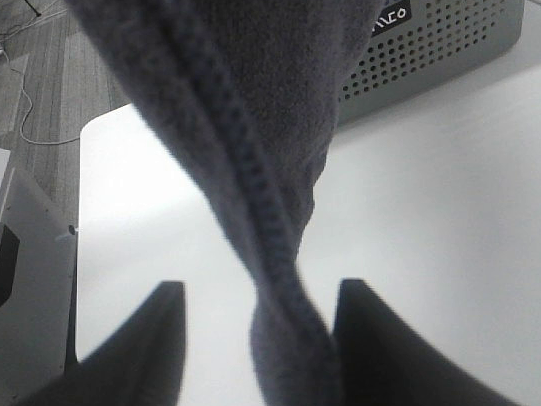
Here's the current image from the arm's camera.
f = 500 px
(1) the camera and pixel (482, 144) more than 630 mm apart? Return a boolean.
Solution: False
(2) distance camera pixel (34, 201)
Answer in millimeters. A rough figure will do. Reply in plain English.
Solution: Around 1304 mm.
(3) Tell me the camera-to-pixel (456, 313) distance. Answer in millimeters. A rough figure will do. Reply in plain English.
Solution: About 341 mm from the camera.
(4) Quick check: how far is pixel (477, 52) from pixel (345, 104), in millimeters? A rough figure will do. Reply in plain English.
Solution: I'd say 135 mm.
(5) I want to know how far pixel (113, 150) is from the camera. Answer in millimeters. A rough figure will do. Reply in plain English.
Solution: Its depth is about 614 mm.
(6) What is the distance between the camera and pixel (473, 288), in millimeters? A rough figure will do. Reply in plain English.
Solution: Roughly 349 mm.
